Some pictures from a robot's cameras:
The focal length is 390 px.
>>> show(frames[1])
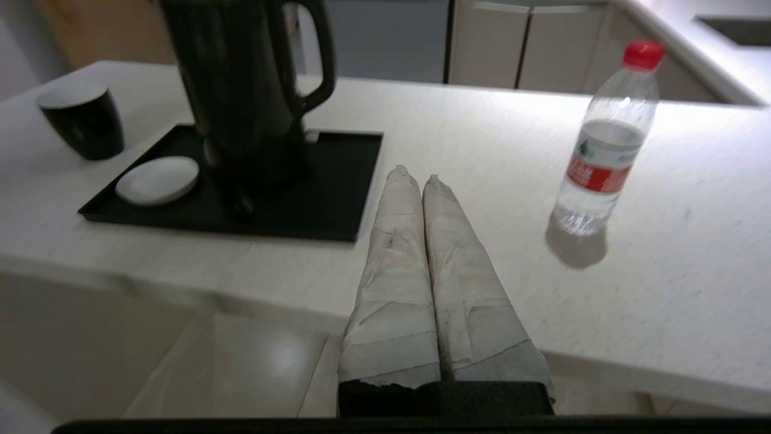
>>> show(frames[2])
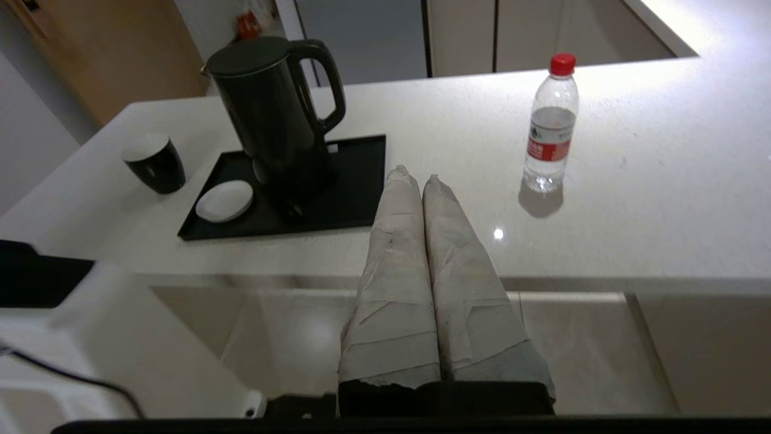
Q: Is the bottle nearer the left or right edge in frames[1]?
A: Right.
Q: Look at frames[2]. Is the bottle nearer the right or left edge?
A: Right.
